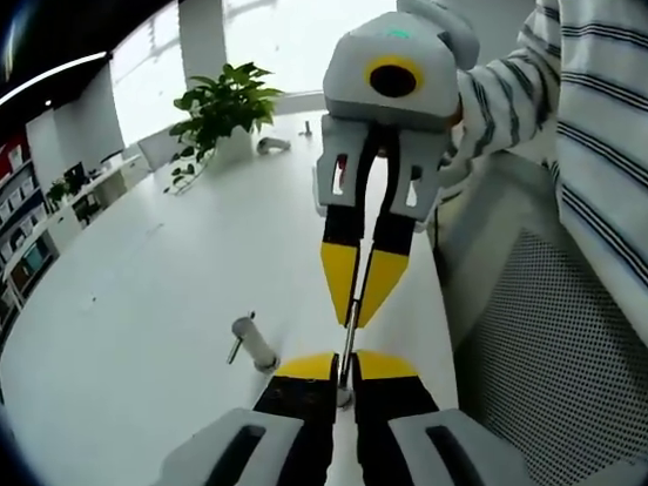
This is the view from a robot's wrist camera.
Q1. Length of the straight line joining the point at column 346, row 306 and the point at column 460, row 254 (centimeters)?
A1. About 22.9 cm.

Q2. Is distance camera to the point at column 274, row 149 smaller than 200 cm? Answer yes or no.
A2. Yes.

Q3. Compute the depth of the point at column 197, row 404 in camera coordinates. [centimeters]
A3. About 18.3 cm.

Q4. How far do you reckon the point at column 197, row 404 is from the point at column 383, row 169 (centimeters)?
A4. About 58.0 cm.

Q5. Which is nearer in depth, the point at column 346, row 306 or the point at column 190, row 217?
A5. The point at column 346, row 306.

